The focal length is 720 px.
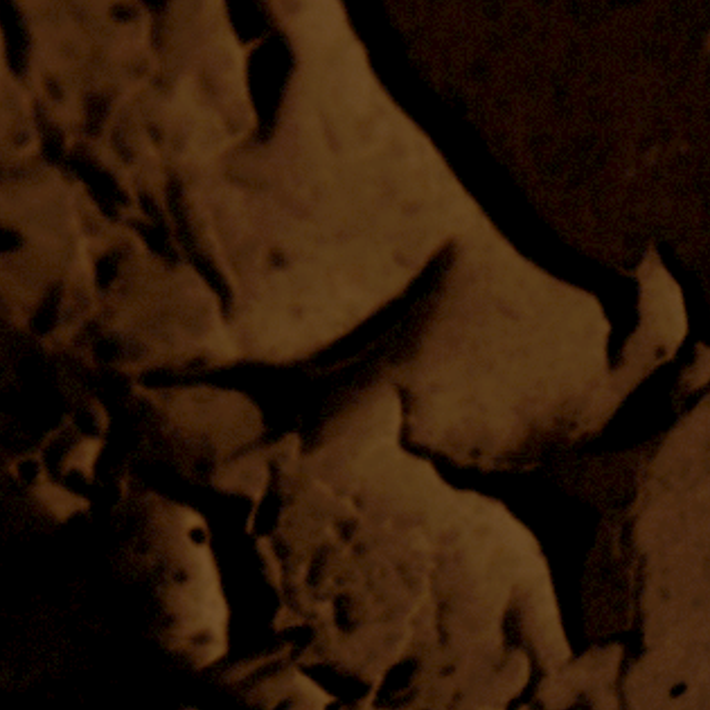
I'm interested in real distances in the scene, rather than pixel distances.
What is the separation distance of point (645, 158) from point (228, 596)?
308 millimetres

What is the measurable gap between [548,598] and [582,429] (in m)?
0.10

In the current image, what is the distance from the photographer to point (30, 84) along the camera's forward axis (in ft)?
1.08

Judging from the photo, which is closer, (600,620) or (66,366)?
(66,366)

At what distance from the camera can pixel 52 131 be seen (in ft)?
1.09

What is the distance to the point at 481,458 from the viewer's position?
379mm

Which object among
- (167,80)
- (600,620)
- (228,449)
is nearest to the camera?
(167,80)

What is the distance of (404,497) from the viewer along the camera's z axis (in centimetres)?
38

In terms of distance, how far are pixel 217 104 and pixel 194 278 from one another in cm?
7

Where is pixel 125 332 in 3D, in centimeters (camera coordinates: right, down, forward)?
(-10, -1, 34)

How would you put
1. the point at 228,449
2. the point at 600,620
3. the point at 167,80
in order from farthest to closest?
the point at 600,620, the point at 228,449, the point at 167,80

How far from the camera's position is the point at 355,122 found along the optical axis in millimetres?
348

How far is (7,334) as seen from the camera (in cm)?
34

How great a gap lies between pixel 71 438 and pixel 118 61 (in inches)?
6.1

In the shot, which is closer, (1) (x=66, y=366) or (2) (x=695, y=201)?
(1) (x=66, y=366)

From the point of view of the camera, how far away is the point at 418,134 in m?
0.35

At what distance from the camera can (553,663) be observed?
0.41 meters

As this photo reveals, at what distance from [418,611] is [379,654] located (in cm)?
3

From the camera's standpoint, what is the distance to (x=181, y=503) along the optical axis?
36 cm

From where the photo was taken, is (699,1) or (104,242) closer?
(104,242)

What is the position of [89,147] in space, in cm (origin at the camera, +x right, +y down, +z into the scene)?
(-10, -8, 33)

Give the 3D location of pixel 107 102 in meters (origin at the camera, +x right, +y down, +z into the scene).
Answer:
(-0.09, -0.10, 0.33)

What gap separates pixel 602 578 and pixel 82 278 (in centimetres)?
31
